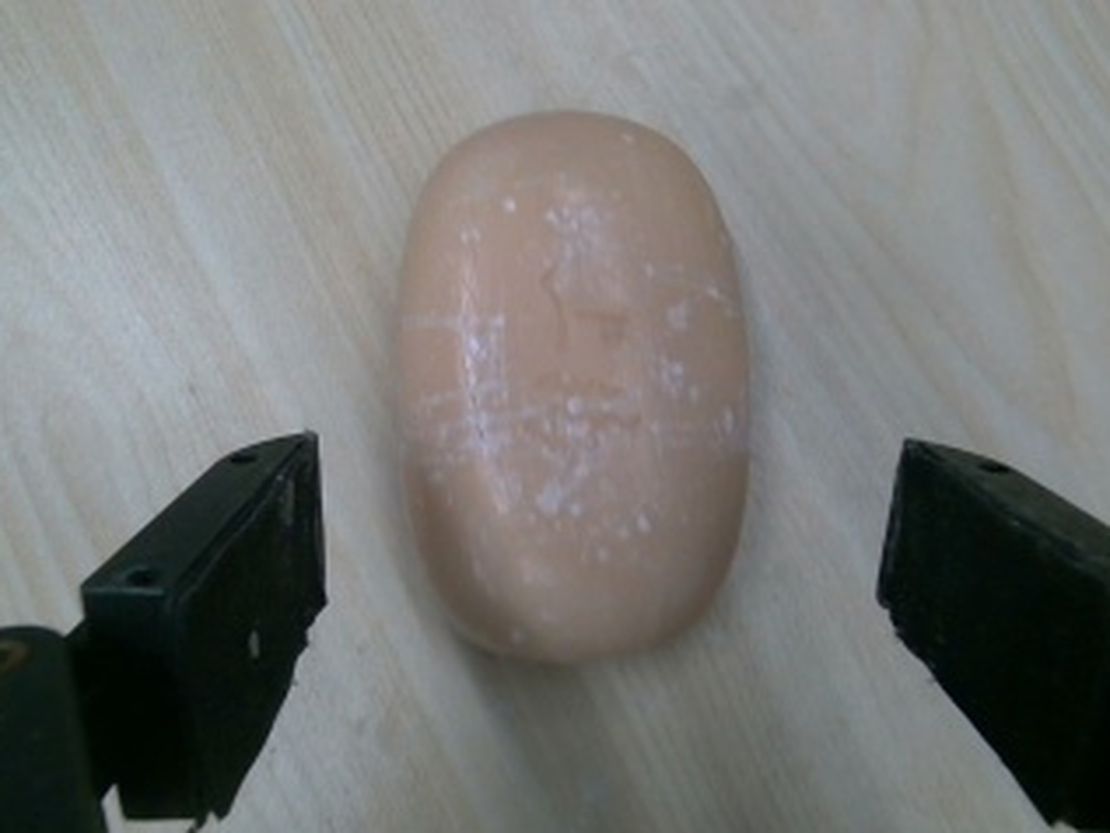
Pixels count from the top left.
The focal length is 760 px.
Depth estimate for the rounded beige soap bar, please. I need it in centimeters. No need to be exact. Say it as you would aloud. Answer: twelve centimetres
What size is the rounded beige soap bar along its longest edge (centimeters)? No need to be exact. Say it as you would aloud. Answer: nine centimetres
Please check if the rounded beige soap bar's width goes beyond 4 centimetres. Answer: yep
